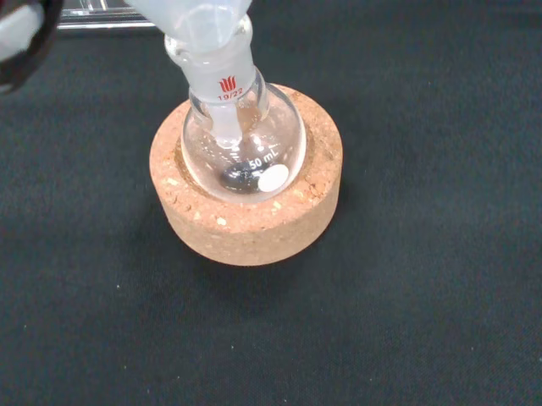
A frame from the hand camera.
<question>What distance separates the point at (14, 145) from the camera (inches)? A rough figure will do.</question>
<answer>The depth is 10 inches.</answer>
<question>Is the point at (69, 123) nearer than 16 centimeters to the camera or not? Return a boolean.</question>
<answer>false</answer>
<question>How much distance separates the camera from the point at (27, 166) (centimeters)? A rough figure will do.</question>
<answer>25 centimeters.</answer>
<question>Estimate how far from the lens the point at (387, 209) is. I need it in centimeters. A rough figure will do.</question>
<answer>Estimated at 23 centimeters.</answer>
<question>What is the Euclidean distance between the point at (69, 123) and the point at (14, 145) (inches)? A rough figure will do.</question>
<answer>approx 1 inch</answer>
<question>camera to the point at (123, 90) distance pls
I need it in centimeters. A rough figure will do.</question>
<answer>It's 27 centimeters away.</answer>
